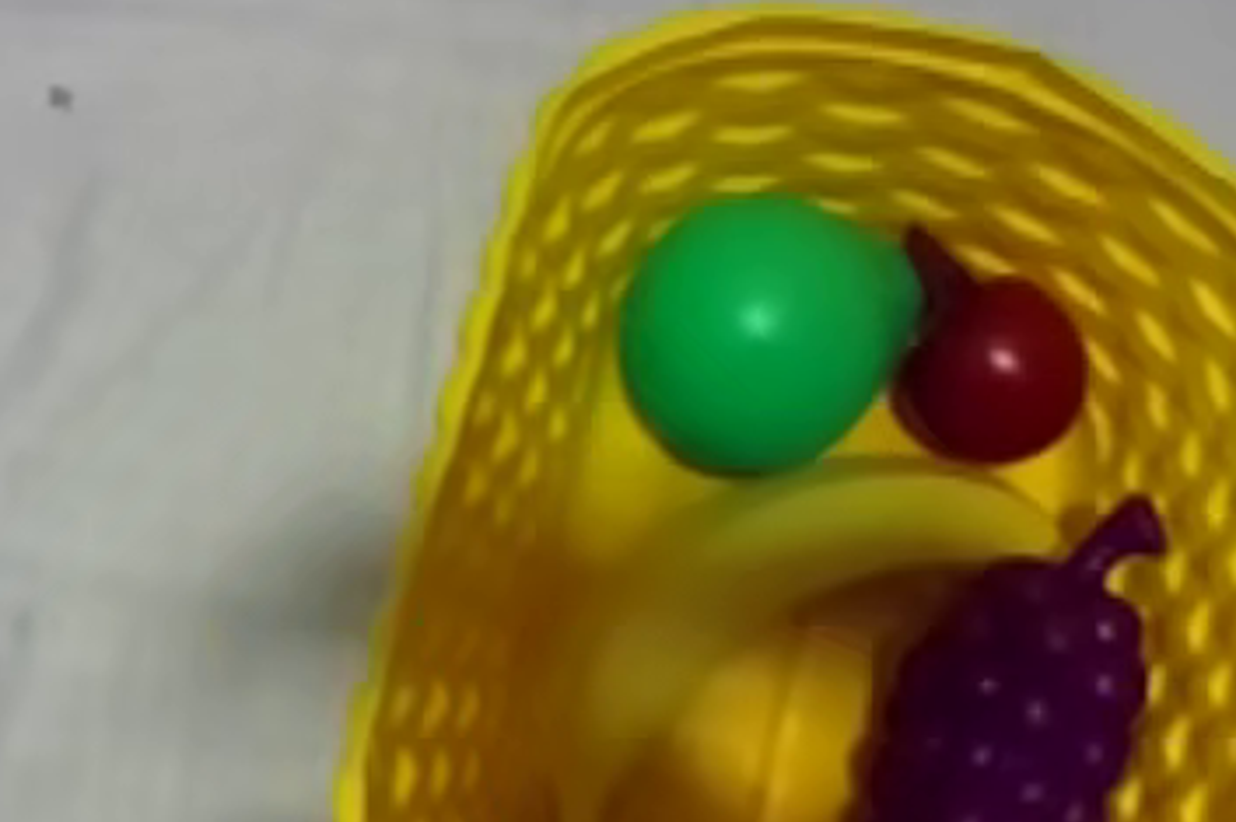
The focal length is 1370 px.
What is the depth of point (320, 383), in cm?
32.8
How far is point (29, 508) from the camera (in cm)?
31.4
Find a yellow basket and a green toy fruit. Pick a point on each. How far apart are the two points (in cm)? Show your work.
Yellow basket: pixel (870, 113), depth ≈ 28.0 cm
Green toy fruit: pixel (772, 299), depth ≈ 28.8 cm
Offset in the image plane ≈ 4.6 cm
Depth offset = 28.8 - 28.0 = 0.8 cm
Straight-line distance = sqrt(offset in the image plane^2 + depth offset^2) = sqrt(4.6^2 + 0.8^2) = 4.7 cm
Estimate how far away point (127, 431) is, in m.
0.320
